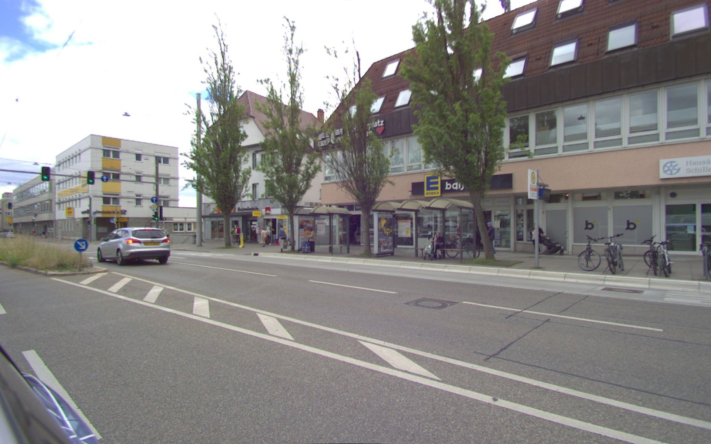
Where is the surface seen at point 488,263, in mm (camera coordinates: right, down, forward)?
(5558, 1672, 14812)

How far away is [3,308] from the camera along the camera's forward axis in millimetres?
6985

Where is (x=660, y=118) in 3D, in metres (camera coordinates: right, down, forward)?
(12.74, -4.08, 15.14)

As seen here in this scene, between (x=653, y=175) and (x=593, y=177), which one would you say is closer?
(x=653, y=175)

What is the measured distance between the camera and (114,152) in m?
55.0

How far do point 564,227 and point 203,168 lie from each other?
24337 mm

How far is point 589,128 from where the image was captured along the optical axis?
16.8 metres

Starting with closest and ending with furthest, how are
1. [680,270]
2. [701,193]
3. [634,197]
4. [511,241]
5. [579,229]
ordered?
1. [680,270]
2. [701,193]
3. [634,197]
4. [579,229]
5. [511,241]

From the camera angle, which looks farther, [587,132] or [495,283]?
[587,132]

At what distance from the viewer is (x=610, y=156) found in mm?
16110

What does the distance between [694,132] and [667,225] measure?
12.4ft

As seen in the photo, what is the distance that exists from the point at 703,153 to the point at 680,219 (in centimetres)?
282

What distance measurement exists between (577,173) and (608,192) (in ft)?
5.99

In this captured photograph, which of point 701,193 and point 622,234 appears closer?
point 701,193

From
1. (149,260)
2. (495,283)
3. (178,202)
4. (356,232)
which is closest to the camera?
(495,283)

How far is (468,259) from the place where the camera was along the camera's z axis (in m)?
16.8

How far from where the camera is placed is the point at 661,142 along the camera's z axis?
15.1m

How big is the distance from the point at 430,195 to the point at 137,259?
15.3 m

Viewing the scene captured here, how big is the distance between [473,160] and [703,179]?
891 cm

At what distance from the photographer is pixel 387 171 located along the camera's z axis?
63.7 feet

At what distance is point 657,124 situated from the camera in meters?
15.3

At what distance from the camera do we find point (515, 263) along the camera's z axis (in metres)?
14.6

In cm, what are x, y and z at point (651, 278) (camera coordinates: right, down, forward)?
(826, 152, 1012)
